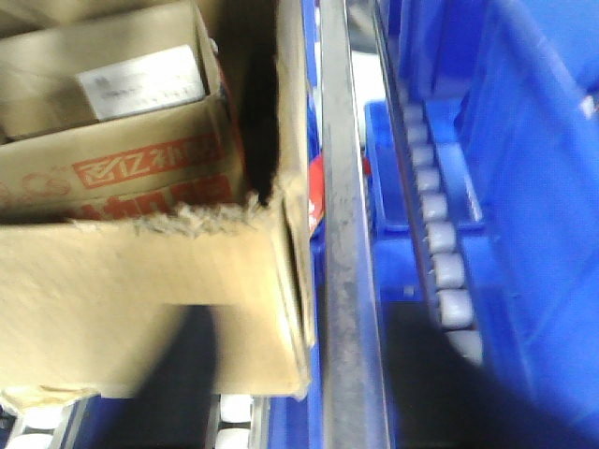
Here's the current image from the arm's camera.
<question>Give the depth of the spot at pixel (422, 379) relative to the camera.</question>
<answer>It's roughly 8.7 centimetres from the lens.</answer>
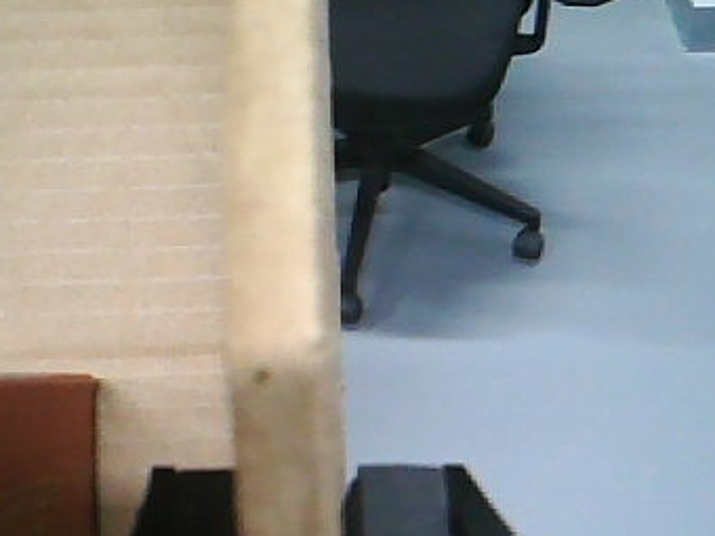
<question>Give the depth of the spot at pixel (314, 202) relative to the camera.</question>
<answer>It's roughly 8.5 centimetres from the lens.</answer>
